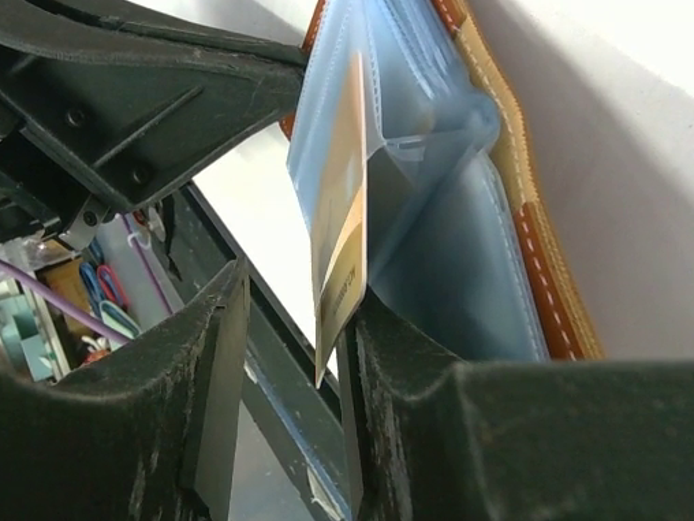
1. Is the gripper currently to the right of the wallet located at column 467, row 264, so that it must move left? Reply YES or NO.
NO
